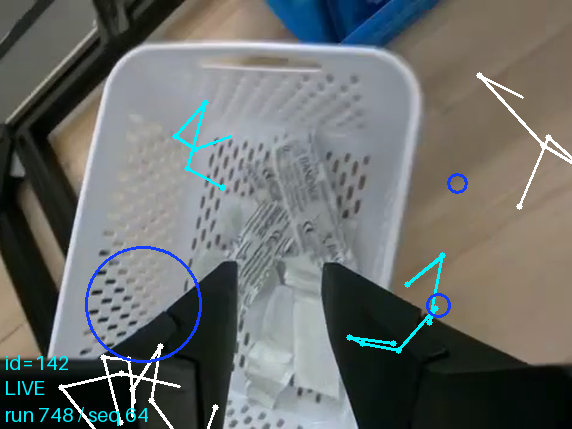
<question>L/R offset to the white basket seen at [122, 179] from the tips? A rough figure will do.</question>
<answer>8 cm left</answer>
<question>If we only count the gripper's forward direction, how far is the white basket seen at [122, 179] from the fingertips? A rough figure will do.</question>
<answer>11 cm</answer>
